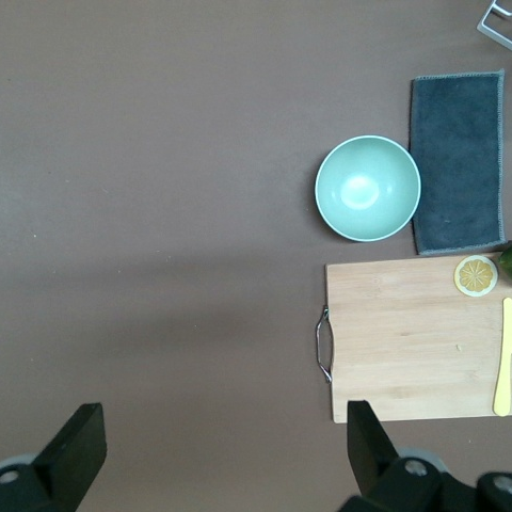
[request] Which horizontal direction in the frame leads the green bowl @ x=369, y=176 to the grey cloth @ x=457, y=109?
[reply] right
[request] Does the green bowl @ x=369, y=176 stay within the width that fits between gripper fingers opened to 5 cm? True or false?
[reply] false
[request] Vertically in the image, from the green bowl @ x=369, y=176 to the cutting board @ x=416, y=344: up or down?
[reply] down
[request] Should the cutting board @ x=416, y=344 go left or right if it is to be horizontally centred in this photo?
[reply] left
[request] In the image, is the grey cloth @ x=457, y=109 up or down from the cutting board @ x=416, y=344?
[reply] up
